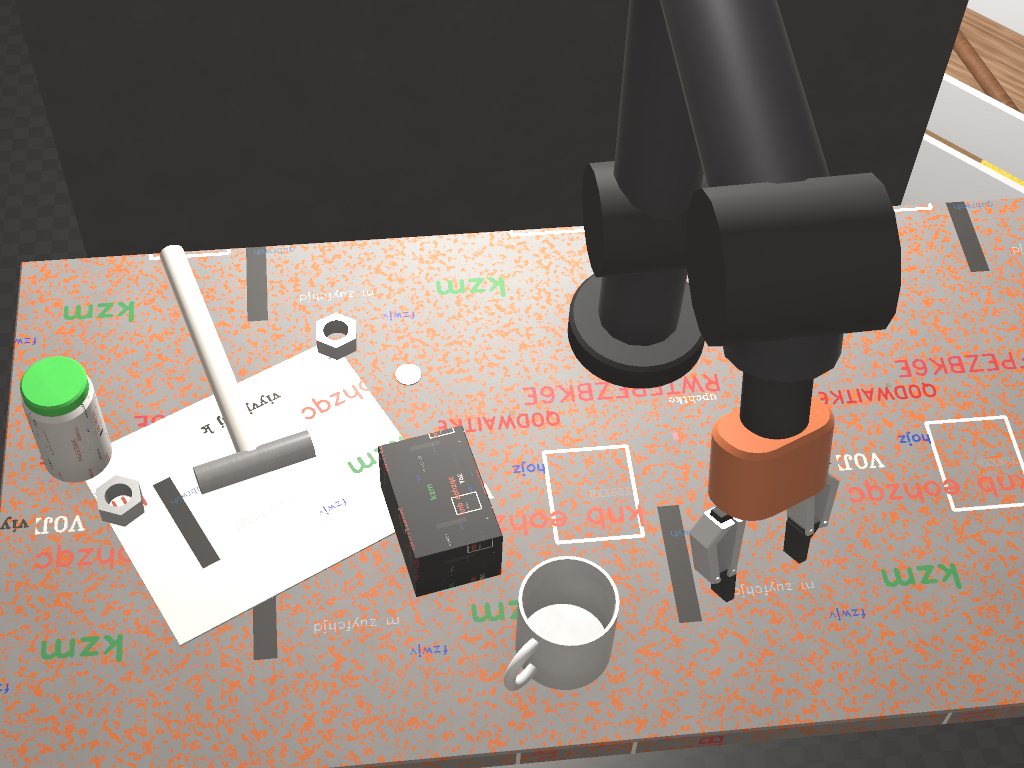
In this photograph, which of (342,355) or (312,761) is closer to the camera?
(312,761)

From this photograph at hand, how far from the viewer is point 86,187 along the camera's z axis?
1999 millimetres

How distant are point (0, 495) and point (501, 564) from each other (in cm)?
47.0

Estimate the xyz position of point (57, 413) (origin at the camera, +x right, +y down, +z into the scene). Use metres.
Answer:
(-0.395, 0.026, 1.392)

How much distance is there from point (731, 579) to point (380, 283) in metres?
0.597

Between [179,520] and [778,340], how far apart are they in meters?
0.655

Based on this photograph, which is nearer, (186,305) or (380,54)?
(186,305)

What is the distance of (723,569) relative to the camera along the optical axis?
1171 mm

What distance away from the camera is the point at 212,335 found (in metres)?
1.558

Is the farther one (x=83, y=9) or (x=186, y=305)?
(x=83, y=9)

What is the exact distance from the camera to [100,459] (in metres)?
1.471

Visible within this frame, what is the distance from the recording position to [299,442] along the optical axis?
148.5 cm

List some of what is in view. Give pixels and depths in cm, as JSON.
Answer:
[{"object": "coin", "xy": [408, 374], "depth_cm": 156.8}, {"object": "mug", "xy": [564, 615], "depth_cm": 141.5}]

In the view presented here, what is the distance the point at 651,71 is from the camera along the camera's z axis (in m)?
1.291

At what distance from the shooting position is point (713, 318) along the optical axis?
103.5cm

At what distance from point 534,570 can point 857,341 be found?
46.5 centimetres

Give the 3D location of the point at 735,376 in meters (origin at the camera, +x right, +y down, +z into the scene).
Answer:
(0.221, -0.007, 1.580)

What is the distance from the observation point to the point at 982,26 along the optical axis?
8.177ft
